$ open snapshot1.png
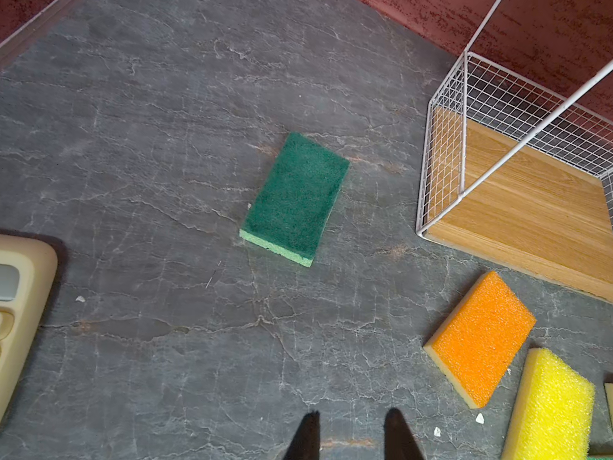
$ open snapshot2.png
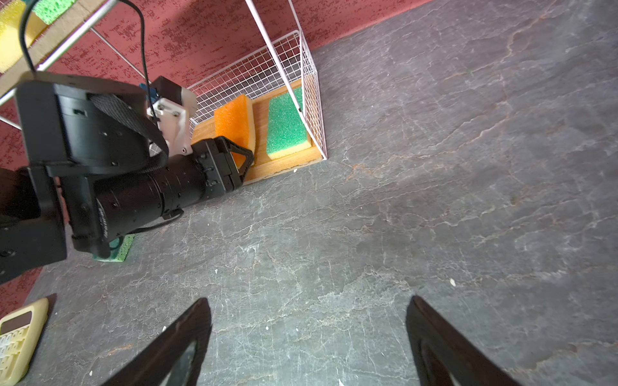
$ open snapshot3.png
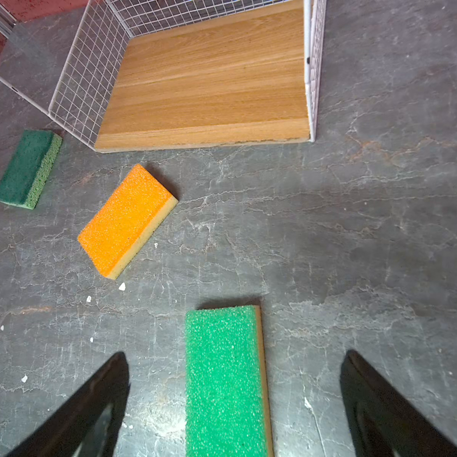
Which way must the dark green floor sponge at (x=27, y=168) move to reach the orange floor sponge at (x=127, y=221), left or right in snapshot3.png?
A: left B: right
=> B: right
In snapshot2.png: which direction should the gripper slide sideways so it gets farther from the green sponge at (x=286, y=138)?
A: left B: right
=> B: right
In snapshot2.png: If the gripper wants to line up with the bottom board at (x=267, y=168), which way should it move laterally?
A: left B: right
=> A: left
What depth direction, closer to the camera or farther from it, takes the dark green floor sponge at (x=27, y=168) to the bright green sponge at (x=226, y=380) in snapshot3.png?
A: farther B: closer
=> B: closer
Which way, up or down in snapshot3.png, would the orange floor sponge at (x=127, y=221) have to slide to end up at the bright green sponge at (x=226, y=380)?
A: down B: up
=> A: down
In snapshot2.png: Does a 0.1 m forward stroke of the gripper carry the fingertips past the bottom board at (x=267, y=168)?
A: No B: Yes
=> A: No
